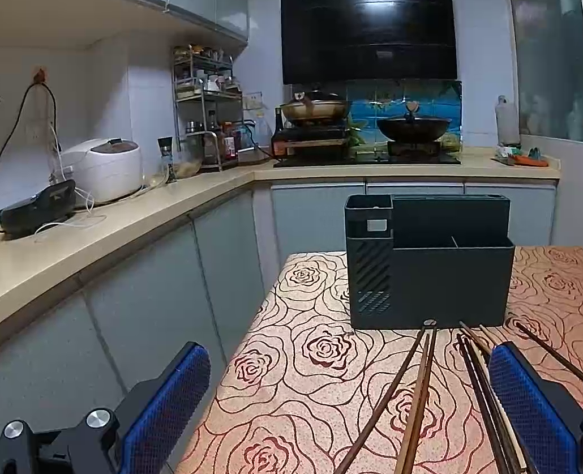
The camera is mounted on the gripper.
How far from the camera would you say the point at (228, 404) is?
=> The point at (228, 404) is at a depth of 33.6 cm.
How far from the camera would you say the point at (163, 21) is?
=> The point at (163, 21) is at a depth of 112.5 cm.
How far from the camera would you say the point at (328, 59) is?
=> The point at (328, 59) is at a depth of 154.5 cm.
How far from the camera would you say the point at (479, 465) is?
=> The point at (479, 465) is at a depth of 21.1 cm.
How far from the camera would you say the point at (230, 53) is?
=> The point at (230, 53) is at a depth of 174.1 cm.
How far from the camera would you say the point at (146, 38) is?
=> The point at (146, 38) is at a depth of 119.5 cm.
